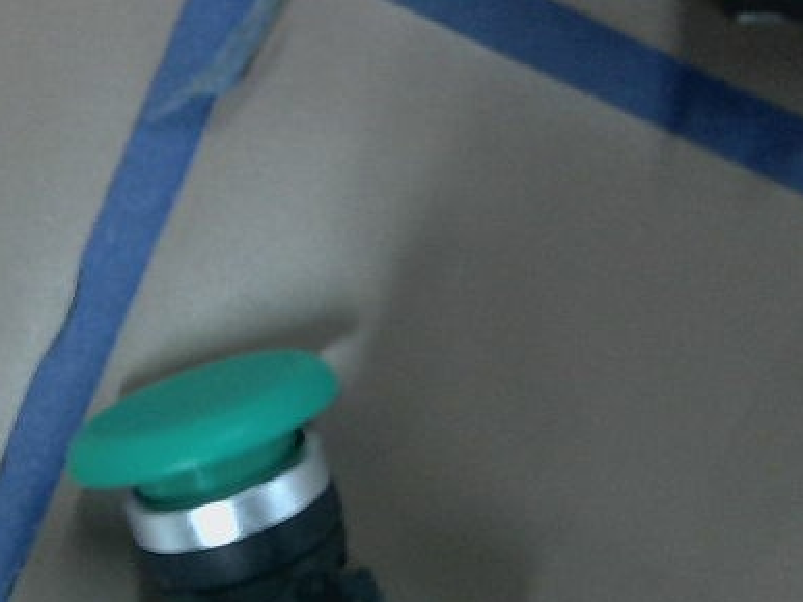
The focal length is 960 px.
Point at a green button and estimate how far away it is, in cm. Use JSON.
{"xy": [206, 432], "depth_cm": 11.8}
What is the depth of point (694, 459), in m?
0.153
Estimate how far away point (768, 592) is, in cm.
15.7
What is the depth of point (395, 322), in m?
0.150
